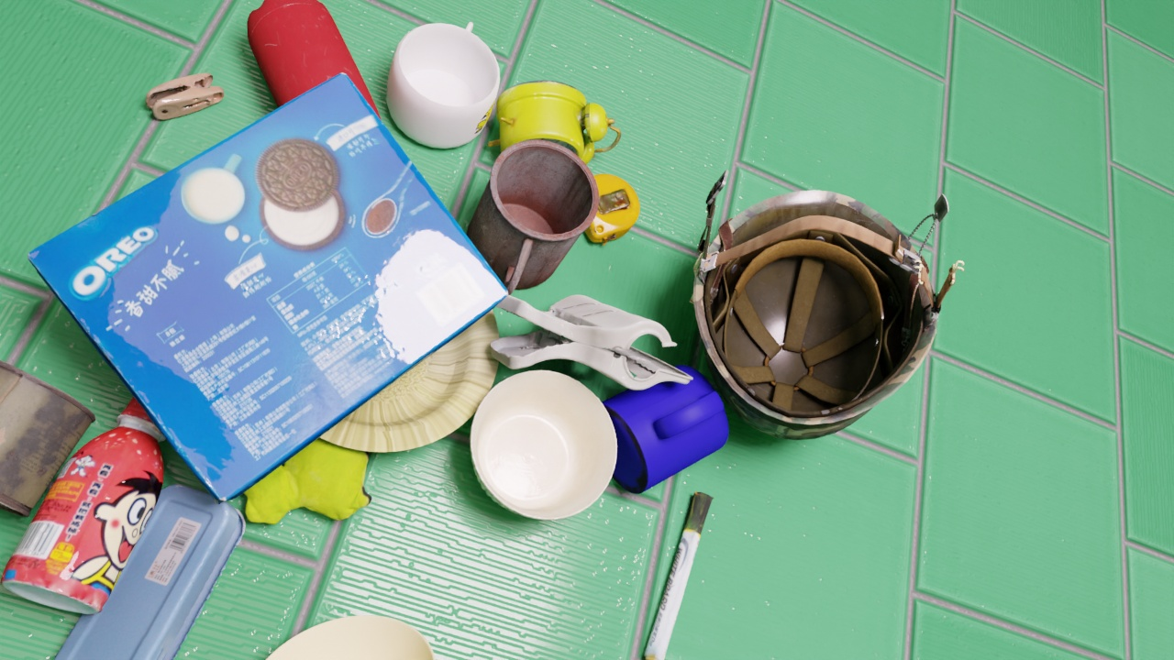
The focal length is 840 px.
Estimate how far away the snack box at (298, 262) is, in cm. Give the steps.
Edge pixels: (126, 386), (417, 168)
Real span ≈ 24.9 cm
Apparent span = √((417 − 126)² + (386 − 168)²) = 364 px
Depth = focal length × real span / apparent span = 840 × 24.9 / 364 = 57.5 cm
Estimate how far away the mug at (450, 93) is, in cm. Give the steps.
Edge pixels: (443, 23), (443, 149)
Real span ≈ 11.2 cm
Apparent span = 149 − 23 = 126 px
Depth = focal length × real span / apparent span = 840 × 11.2 / 126 = 74.7 cm
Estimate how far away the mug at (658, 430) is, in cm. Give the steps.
Edge pixels: (613, 477), (728, 420)
Real span ≈ 10.3 cm
Apparent span = √((728 − 613)² + (477 − 420)²) = 128 px
Depth = focal length × real span / apparent span = 840 × 10.3 / 128 = 67.6 cm
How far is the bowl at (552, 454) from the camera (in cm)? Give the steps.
Edge pixels: (543, 370), (544, 520)
Real span ≈ 11.8 cm
Apparent span = √((544 − 543)² + (520 − 370)²) = 150 px
Depth = focal length × real span / apparent span = 840 × 11.8 / 150 = 66.1 cm
